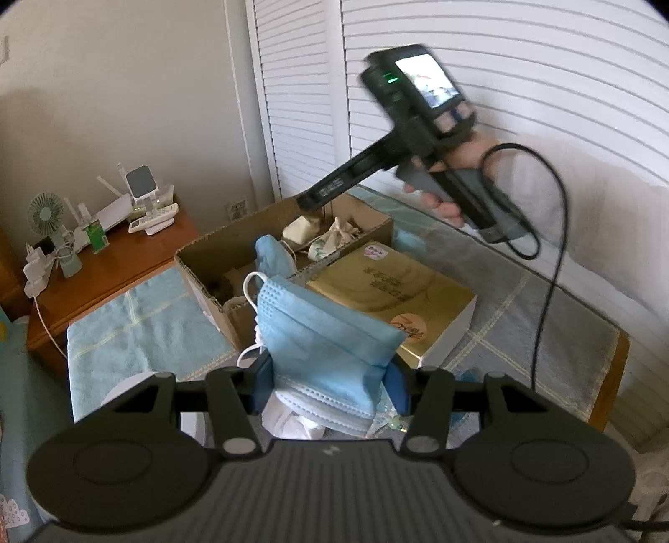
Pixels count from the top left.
Prompt: What is the distance between the camera and the point at (284, 433)? [cm] Format: JSON
Response: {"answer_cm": 22.3}

Prompt: Looking at this photo, what's the depth of the pale blue checked cloth at pixel (138, 326)? [cm] Format: JSON
Response: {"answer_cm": 34.4}

Prompt: The point at (141, 285) — depth? [cm] Format: JSON
Response: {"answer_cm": 40.4}

Prompt: In this photo, does the point at (410, 103) lie less than 8 cm from the point the shot was taken from? Format: JSON
Response: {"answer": false}

Prompt: The point at (348, 142) is it farther from camera than the point at (220, 99)? Format: JSON
Response: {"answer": false}

Prompt: What distance separates the point at (252, 36) from the camera? [cm] Format: JSON
Response: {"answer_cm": 68.5}

Prompt: How much is the distance from the pale blue checked cloth at pixel (138, 326) to the point at (500, 214)? [cm] Format: JSON
Response: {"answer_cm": 41.8}

Prompt: Determine whether the point at (500, 214) is positioned at a distance of less than 45 cm from the camera. Format: JSON
Response: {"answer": true}

